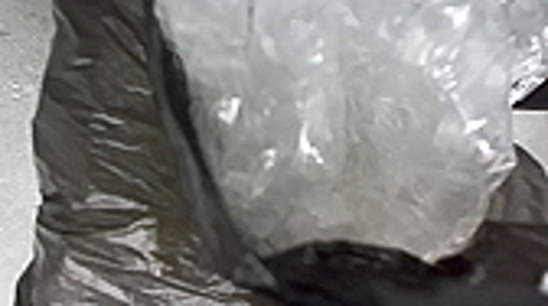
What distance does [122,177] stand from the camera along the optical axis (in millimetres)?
146

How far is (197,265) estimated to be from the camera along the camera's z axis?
0.473 ft

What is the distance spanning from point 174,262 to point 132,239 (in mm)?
23

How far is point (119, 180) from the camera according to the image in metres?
0.15

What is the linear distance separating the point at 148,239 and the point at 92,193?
0.04 metres

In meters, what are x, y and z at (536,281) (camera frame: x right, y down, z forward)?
(0.109, 0.053, 0.123)

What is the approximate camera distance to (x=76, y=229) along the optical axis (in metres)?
0.14

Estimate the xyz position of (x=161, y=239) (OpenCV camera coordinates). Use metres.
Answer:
(-0.055, 0.042, 0.144)

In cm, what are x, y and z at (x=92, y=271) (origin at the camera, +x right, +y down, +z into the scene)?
(-8.5, 5.6, 13.8)

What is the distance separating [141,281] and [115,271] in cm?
1.3

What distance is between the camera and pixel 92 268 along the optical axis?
0.14 meters

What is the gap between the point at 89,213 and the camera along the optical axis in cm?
14.4

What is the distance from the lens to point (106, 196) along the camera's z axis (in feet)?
0.48

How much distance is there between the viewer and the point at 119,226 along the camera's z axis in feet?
0.47

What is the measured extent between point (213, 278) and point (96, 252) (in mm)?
57

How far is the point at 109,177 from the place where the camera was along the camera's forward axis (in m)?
0.15
